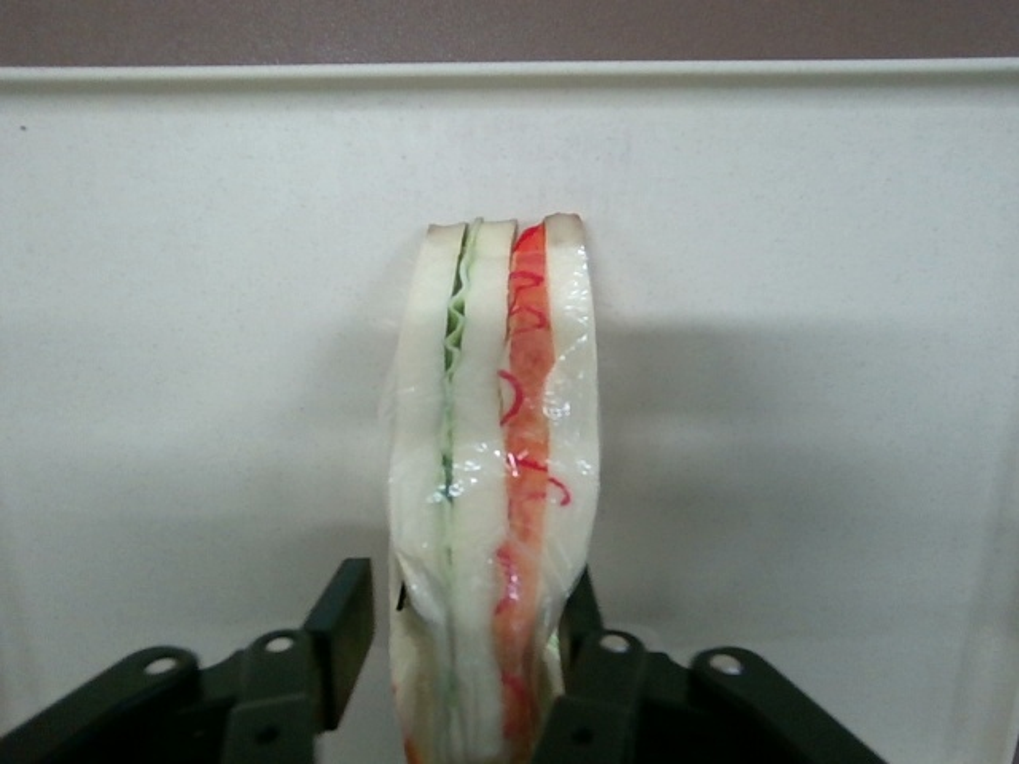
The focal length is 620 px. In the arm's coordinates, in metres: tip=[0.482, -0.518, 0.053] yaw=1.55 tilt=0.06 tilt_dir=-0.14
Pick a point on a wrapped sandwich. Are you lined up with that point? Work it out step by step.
Wrapped sandwich: pixel (492, 478)
Where the gripper would land: (468, 587)
Offset right in the picture ≈ 0.008 m
Offset up in the picture ≈ 0.037 m
Picture right, in the arm's axes = (cos(yaw), sin(yaw)) = (cos(1.55), sin(1.55)) = (0.021, 1.000)
Picture up, in the arm's axes = (-sin(yaw), cos(yaw)) = (-1.000, 0.021)
Move = offset right · picture right + offset up · picture up = 0.008 · (0.021, 1.000) + 0.037 · (-1.000, 0.021) = (-0.037, 0.009) m
Goal = tip + move = (0.482, -0.518) + (-0.037, 0.009) = (0.445, -0.509) m
Distance to move = √((-0.037)² + 0.009²) = 0.038 m
Lined up (within 0.02 m)? 0.038 ≥ 0.02, so no
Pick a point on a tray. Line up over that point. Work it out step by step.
Tray: pixel (191, 320)
Where the gripper would land: (468, 587)
Offset right in the picture ≈ -0.089 m
Offset up in the picture ≈ 0.066 m
Picture right, in the arm's axes = (cos(yaw), sin(yaw)) = (cos(1.55), sin(1.55)) = (0.021, 1.000)
Picture up, in the arm's axes = (-sin(yaw), cos(yaw)) = (-1.000, 0.021)
Move = offset right · picture right + offset up · picture up = -0.089 · (0.021, 1.000) + 0.066 · (-1.000, 0.021) = (-0.068, -0.088) m
Goal = tip + move = (0.482, -0.518) + (-0.068, -0.088) = (0.414, -0.606) m
Distance to move = √((-0.068)² + (-0.088)²) = 0.111 m
Lined up before the move (within 0.02 m)? 0.111 ≥ 0.02, so no
